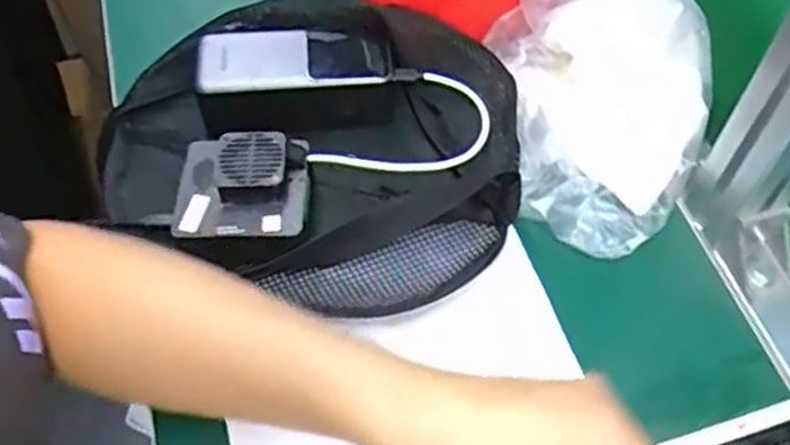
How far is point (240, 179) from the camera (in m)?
0.46
